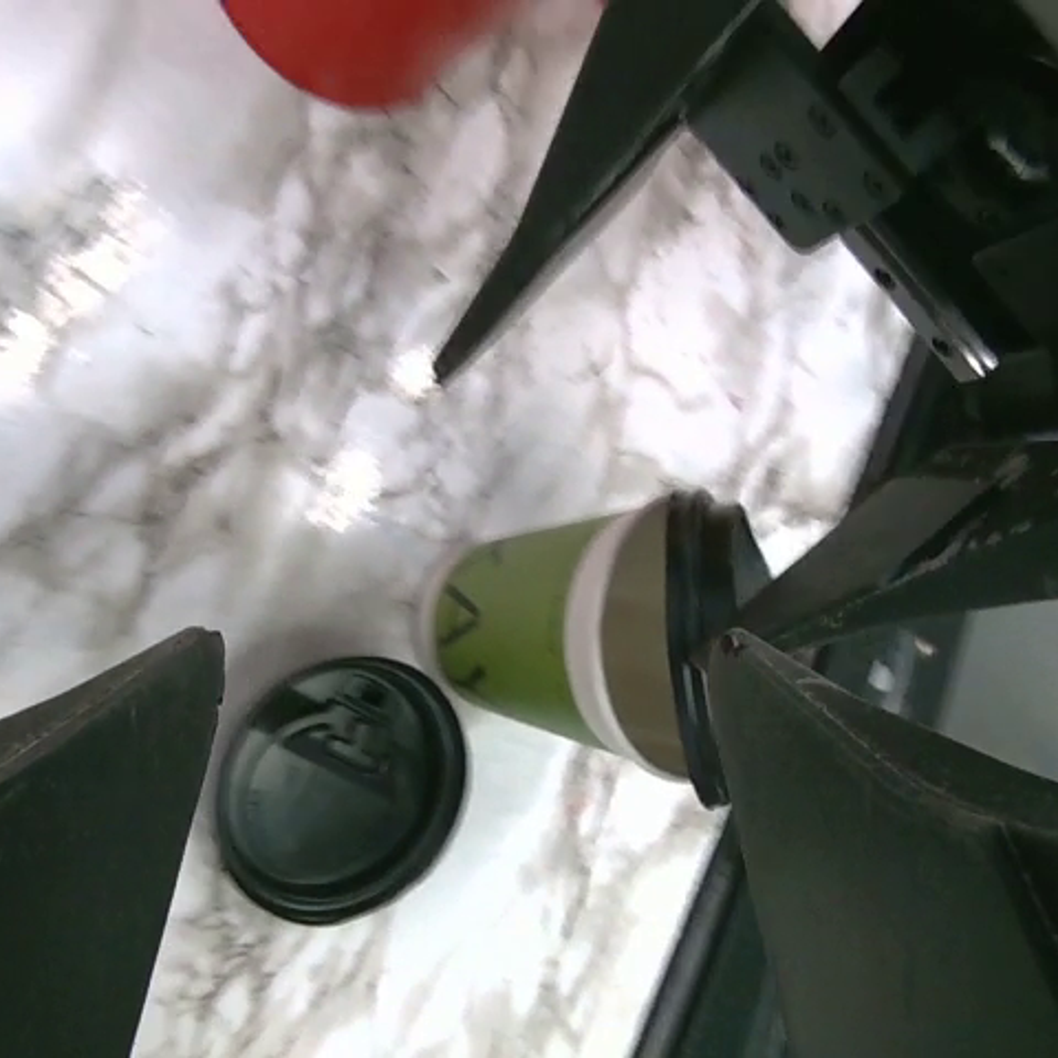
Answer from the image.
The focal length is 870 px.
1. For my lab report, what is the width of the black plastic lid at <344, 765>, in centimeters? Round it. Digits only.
9
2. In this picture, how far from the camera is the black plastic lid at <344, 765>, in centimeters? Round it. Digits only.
30
